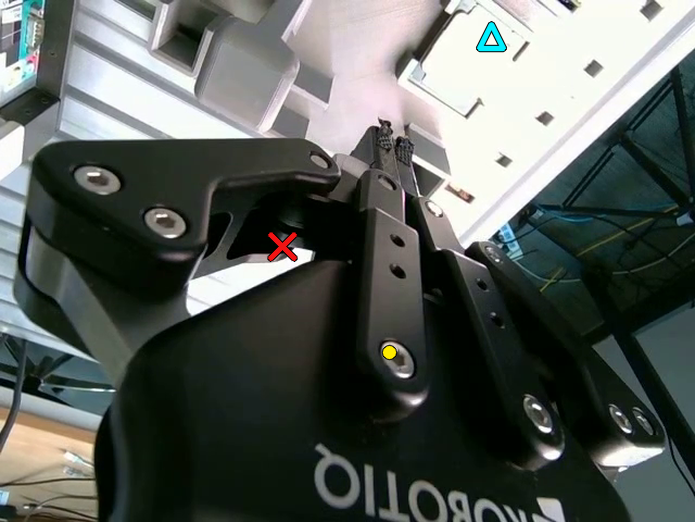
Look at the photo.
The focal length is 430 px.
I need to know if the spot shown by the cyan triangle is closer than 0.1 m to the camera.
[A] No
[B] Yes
[A]
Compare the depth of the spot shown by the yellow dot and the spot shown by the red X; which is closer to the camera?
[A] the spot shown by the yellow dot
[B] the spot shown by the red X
[A]
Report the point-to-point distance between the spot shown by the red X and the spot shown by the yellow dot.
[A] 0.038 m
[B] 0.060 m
[B]
